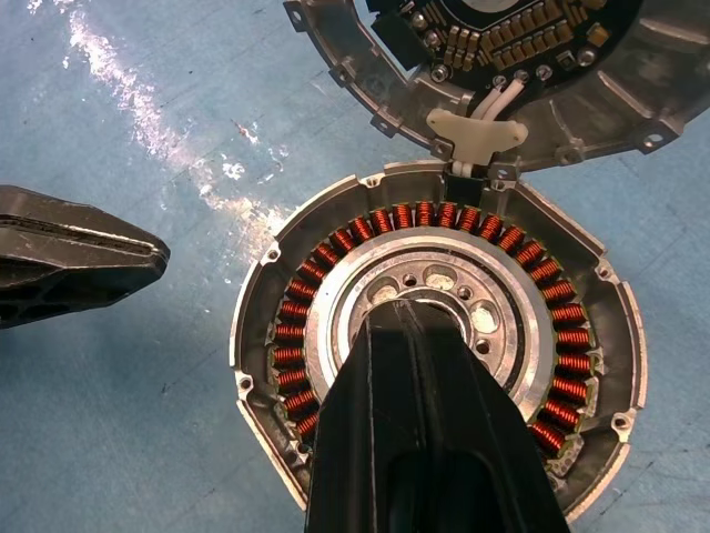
Of the housing seen at (607, 317) and the surface at (272, 490), the camera is closer to the housing seen at (607, 317).
From where the picture was taken, the surface at (171, 243) is about 6.5 inches away.
From where the picture was taken, the surface at (113, 164) is about 7.3 inches away.
Looking through the camera, the surface at (457, 214) is about 4.9 inches away.
